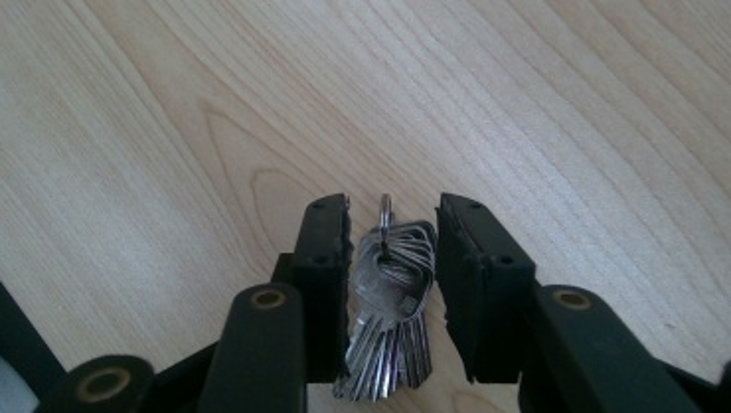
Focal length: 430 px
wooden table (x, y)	column 534, row 97
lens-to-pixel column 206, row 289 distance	14.8 cm
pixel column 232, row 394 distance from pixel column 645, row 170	14.2 cm
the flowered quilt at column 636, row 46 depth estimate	not in the image
